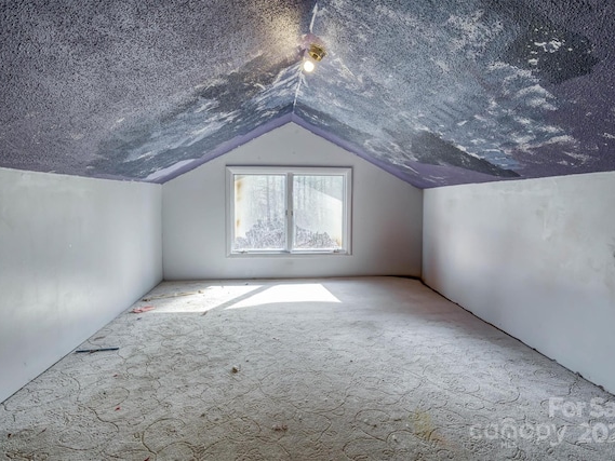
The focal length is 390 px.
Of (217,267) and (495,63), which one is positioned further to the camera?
(217,267)

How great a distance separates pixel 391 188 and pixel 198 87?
143 inches

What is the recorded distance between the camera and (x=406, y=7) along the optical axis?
1670 mm

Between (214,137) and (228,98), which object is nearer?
(228,98)

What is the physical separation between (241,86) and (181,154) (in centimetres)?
153

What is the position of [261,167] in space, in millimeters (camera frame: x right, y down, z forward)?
(-643, -870, 5376)

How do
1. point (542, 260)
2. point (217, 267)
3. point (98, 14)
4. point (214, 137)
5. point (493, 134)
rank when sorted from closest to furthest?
1. point (98, 14)
2. point (493, 134)
3. point (542, 260)
4. point (214, 137)
5. point (217, 267)

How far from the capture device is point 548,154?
7.90ft

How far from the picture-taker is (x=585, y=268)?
8.20 ft

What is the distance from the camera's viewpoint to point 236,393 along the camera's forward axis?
2305 mm

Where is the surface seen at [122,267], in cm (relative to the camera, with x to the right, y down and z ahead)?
(-185, 37, 391)

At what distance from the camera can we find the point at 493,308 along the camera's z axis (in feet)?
11.6

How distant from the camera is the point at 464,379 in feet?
8.06

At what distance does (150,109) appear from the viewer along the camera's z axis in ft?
7.88

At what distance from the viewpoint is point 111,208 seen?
12.0 ft

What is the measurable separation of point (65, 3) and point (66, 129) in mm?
1000

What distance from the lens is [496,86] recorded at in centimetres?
192

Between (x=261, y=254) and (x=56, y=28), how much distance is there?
425cm

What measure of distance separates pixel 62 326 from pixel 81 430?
110 centimetres

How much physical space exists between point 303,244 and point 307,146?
140 centimetres

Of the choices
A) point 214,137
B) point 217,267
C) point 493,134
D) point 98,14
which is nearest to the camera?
point 98,14

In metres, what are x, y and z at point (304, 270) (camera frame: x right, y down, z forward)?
(-0.04, 0.57, 5.53)

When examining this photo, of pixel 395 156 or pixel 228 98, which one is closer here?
pixel 228 98
